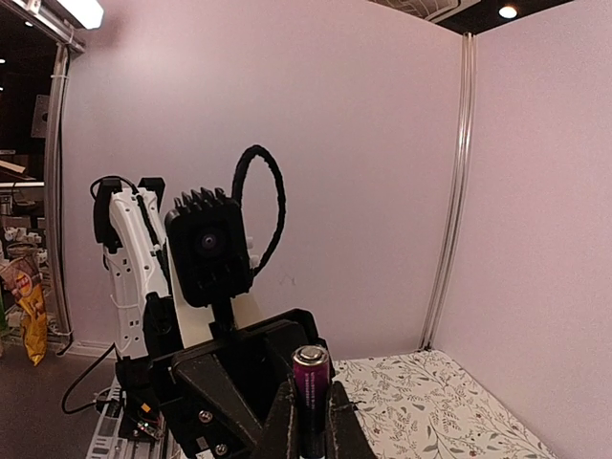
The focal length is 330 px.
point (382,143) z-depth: 30 inches
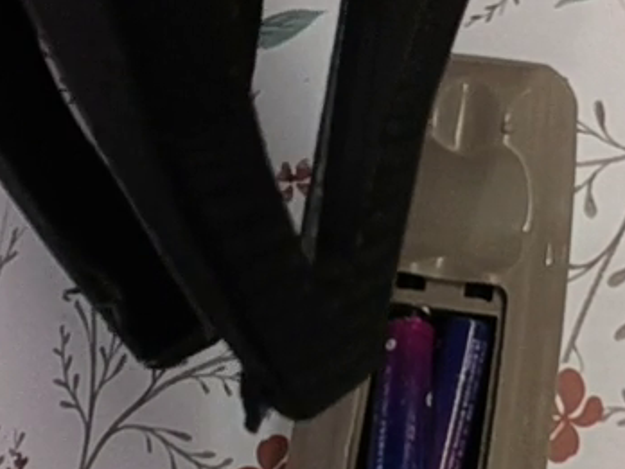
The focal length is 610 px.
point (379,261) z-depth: 3 inches
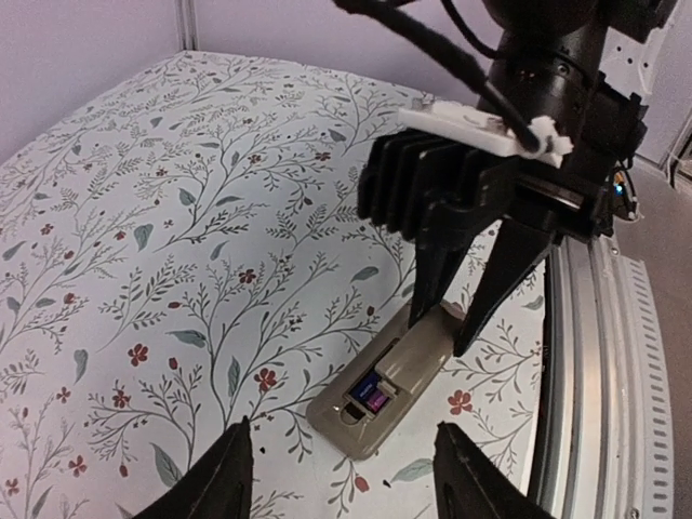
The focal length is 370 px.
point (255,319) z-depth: 10 inches
